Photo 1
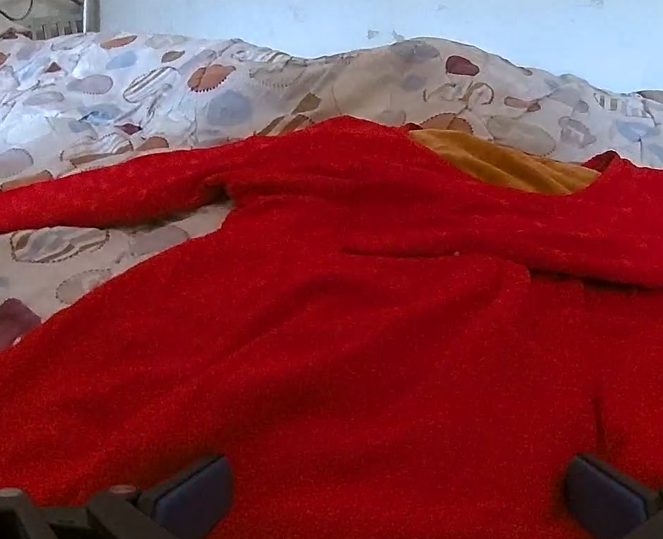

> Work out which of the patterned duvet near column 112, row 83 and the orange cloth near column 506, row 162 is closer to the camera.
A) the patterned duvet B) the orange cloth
B
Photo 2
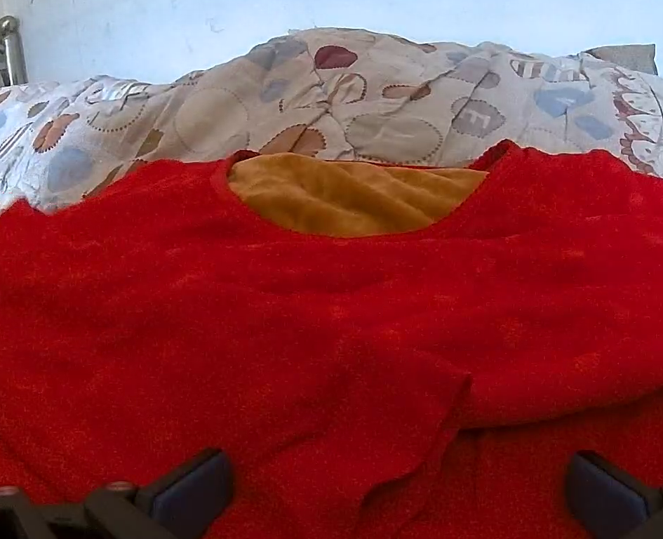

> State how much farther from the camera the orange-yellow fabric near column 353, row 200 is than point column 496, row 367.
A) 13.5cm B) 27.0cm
A
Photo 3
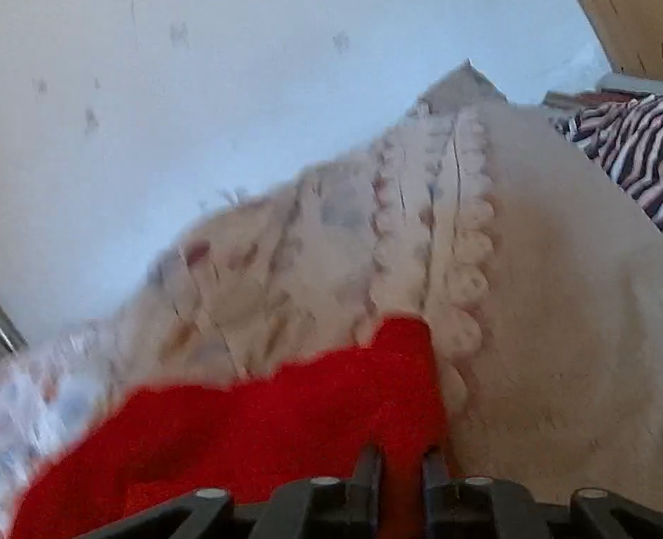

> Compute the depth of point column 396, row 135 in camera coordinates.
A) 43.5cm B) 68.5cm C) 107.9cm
B
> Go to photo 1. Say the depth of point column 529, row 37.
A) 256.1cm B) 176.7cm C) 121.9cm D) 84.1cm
C
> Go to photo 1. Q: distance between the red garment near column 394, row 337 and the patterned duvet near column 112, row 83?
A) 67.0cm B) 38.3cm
A
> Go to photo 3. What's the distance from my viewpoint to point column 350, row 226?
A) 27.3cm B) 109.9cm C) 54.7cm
C
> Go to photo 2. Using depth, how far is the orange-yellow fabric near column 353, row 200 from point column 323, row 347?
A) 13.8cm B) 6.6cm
A
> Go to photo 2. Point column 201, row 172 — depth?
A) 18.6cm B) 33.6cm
B
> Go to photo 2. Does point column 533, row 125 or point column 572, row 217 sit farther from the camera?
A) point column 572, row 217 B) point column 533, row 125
B
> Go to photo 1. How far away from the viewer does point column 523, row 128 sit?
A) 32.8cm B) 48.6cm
B
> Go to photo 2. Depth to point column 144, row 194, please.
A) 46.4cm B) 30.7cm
B
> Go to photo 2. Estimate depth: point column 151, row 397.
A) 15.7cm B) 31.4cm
A
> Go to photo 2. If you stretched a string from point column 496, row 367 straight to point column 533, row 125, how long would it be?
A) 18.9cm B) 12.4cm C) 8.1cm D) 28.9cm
D
